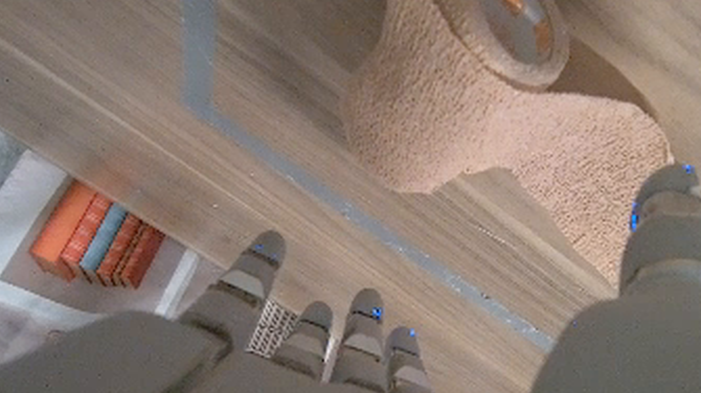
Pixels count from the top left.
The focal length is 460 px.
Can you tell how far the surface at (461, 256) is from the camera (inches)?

11.8

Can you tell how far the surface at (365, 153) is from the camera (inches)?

7.6

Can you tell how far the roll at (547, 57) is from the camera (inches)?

6.0

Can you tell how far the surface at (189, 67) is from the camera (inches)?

11.7

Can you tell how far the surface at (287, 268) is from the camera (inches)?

17.6

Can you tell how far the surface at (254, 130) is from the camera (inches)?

12.2

